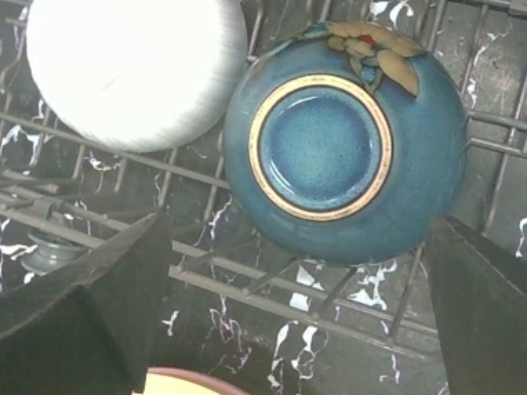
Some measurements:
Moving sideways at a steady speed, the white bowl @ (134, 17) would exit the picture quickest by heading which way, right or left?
Left
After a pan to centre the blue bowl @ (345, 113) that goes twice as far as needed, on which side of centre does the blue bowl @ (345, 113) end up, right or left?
Left
